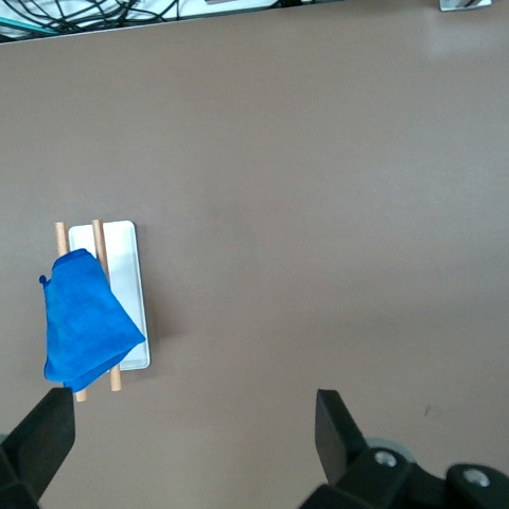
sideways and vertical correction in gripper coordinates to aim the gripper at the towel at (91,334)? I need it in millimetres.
The gripper should go 158 mm left and 68 mm down.
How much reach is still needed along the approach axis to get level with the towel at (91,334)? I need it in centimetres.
Something like 36 cm.
